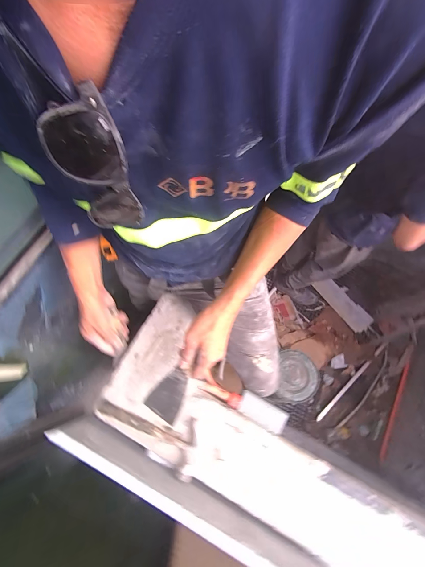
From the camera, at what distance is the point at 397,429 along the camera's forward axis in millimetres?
1525

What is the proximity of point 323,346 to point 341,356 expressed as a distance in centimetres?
16.2

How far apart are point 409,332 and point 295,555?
5.888ft

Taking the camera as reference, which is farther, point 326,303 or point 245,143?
point 326,303

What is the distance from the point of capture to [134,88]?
15.3 centimetres

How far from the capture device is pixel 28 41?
5.24 inches

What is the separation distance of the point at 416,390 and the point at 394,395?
0.13 meters

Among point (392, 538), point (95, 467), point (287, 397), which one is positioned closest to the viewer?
point (95, 467)

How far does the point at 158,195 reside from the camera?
25.8 cm

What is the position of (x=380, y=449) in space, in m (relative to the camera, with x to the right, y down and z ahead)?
(1.015, 1.004, 1.532)

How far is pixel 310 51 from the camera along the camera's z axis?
147 millimetres

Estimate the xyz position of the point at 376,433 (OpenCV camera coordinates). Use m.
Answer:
(1.032, 0.942, 1.597)

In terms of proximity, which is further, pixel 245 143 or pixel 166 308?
pixel 166 308

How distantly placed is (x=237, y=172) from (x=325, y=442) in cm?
181.9

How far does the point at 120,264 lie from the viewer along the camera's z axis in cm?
66.3

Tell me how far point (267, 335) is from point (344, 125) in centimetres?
45.5

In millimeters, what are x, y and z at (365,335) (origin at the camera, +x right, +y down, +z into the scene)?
(1062, 361, 1762)

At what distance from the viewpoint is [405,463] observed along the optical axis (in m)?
1.38

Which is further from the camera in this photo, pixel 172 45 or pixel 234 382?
pixel 234 382

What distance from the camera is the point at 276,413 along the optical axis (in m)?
0.62

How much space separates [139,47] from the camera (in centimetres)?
13.7

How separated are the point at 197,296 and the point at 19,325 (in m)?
0.40

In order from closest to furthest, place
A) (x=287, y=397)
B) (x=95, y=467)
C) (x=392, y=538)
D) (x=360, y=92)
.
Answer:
(x=360, y=92) < (x=95, y=467) < (x=392, y=538) < (x=287, y=397)
